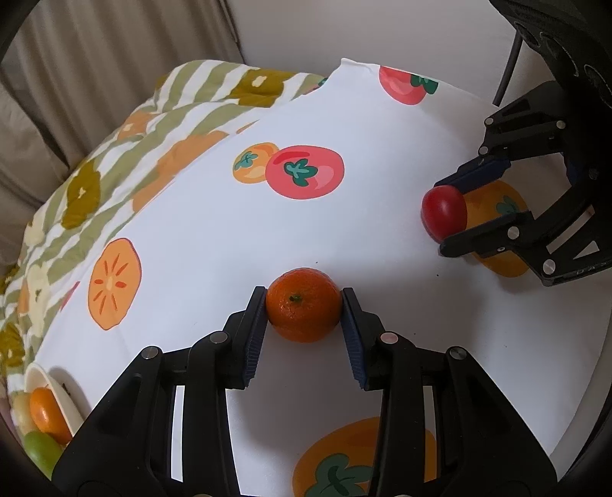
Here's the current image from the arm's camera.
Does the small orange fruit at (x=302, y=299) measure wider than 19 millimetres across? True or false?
True.
